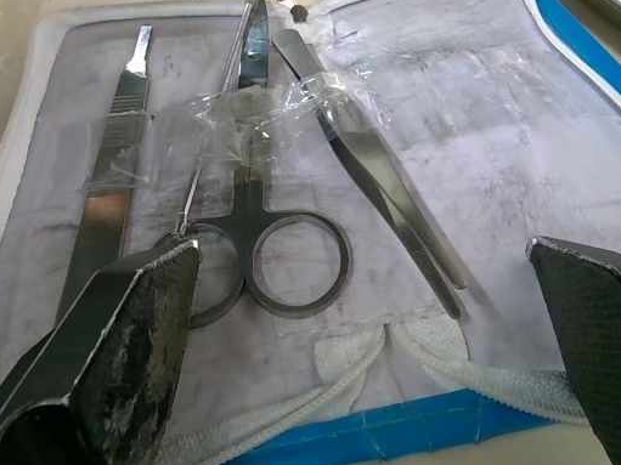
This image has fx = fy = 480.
How far would I have to move to get from pixel column 293, row 185 to pixel column 188, row 40 in a straight line? Answer in centimeters. A rough figure will do. 8 centimeters
Determine the distance from pixel column 607, row 222 to pixel column 455, row 49. Answer in centimeters. A rough figure will do. 8 centimeters
From this vantage point, how far off is pixel column 188, row 40? Answer in centimeters. A rough figure will do. 17 centimeters
For this image, determine the depth of pixel column 585, row 302. Answer in centimeters. A rough figure will do. 8 centimeters
How far away does pixel column 591, row 301 sit from the point where this was shot? Answer in centimeters. A rough figure will do. 8 centimeters
does pixel column 512, row 256 sit further than 5 centimeters away from the lens
Reply YES or NO. YES
What's the distance between pixel column 512, row 256 and pixel column 585, row 302? Answer in centimeters. A rough figure will do. 2 centimeters
